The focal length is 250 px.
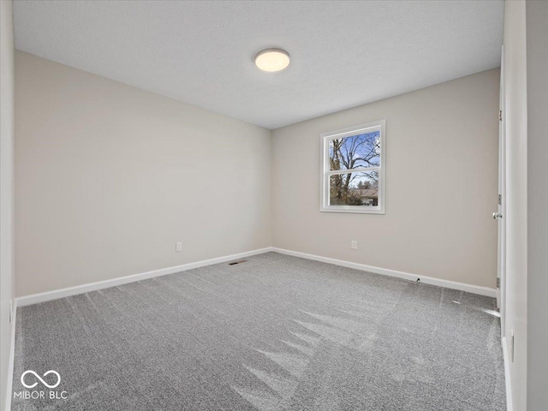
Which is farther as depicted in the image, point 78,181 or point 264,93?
point 264,93

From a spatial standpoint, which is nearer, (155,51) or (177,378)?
(177,378)

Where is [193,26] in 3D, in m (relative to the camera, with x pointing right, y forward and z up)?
(-0.67, 2.08, 1.48)

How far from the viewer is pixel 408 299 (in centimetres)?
266

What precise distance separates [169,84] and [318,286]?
3089 mm

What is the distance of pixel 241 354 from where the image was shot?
170 cm

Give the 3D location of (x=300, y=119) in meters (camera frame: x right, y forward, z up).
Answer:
(0.46, 4.42, 1.51)

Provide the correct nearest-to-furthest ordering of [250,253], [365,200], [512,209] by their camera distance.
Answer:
[512,209], [365,200], [250,253]

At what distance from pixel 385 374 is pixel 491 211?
7.42 ft

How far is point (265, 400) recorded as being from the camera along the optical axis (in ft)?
4.32

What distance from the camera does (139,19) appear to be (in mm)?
2010

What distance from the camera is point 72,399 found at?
1314 mm

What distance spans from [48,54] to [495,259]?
5.02m

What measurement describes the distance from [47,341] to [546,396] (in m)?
2.70

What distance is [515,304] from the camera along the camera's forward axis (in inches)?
44.9

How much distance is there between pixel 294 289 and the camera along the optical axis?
9.60 feet

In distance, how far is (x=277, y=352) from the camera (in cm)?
173

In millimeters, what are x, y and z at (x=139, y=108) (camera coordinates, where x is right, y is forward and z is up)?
(-1732, 3254, 1256)

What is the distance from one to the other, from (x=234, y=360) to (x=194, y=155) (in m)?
2.98

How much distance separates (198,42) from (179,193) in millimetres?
2031

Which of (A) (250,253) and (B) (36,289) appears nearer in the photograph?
(B) (36,289)

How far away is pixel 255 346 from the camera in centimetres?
180

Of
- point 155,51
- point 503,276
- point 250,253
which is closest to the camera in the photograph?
point 503,276
